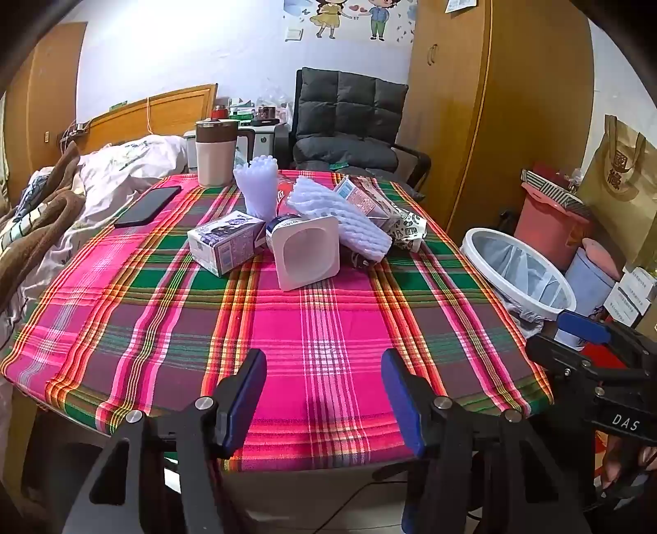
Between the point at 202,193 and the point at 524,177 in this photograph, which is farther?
the point at 524,177

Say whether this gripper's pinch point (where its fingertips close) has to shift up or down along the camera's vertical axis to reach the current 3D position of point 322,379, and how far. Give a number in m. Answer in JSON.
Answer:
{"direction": "down", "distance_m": 0.027}

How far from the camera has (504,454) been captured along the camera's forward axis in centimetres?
4.8

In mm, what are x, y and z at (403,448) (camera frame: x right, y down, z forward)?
(45, 94, 121)

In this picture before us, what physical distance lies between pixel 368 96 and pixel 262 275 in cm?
89.2

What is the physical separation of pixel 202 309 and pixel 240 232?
84 mm

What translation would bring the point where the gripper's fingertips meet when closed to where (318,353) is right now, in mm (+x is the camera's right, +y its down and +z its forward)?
(-6, 13, 48)

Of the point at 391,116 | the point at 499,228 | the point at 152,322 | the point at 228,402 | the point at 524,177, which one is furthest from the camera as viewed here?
the point at 391,116

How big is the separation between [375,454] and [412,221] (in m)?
0.261

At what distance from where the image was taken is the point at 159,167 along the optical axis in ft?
2.491

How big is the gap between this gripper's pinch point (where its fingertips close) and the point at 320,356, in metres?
0.049

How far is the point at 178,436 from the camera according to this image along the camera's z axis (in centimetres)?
5.7

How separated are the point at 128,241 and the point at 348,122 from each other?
877 millimetres

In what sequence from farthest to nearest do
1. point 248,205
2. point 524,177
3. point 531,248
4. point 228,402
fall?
point 524,177 > point 531,248 > point 248,205 > point 228,402

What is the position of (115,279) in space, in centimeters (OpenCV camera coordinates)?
(-23.0, -0.8, 20.5)

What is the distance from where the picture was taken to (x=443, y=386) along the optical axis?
0.533ft

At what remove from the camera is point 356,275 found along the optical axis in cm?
25.6

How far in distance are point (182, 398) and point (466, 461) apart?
6.22 inches

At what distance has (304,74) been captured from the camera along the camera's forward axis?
0.672 m

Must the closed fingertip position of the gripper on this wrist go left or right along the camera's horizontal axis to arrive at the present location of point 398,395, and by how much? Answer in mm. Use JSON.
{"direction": "right", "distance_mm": 29}

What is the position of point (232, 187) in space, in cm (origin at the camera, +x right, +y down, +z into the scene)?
(-18.0, -19.2, 43.6)

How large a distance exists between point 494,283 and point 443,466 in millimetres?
309

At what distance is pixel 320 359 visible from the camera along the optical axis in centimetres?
17.5

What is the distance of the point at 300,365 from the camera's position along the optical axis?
0.553 ft

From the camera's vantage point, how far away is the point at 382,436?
127 millimetres

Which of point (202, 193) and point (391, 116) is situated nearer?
point (202, 193)
